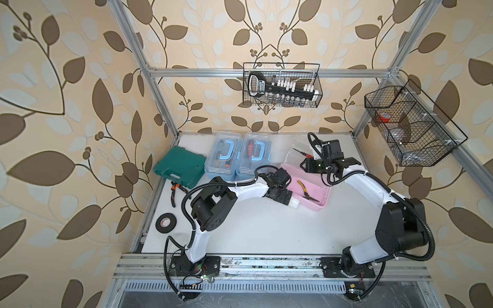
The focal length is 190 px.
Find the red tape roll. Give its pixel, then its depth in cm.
(383, 117), 82.1 cm
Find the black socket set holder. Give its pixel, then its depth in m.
(258, 87), 0.880 m
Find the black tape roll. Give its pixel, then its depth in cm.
(172, 225), 85.0 cm
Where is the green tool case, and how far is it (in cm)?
(186, 167), 100.4 cm
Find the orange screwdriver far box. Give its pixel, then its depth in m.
(250, 147), 1.055 m
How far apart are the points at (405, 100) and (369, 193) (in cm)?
56.3
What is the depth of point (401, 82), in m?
0.86
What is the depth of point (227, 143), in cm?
102.4
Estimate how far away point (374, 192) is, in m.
0.51
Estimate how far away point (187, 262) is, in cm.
63.6
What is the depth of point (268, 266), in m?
0.76
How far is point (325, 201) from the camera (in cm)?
86.4
